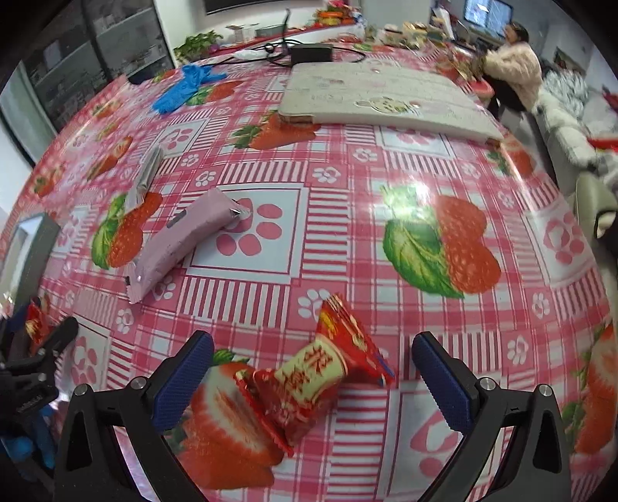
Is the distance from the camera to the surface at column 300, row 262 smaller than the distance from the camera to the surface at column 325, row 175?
Yes
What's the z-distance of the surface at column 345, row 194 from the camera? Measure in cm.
Approximately 14.8 centimeters
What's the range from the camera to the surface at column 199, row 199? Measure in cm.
Approximately 13.4 centimeters
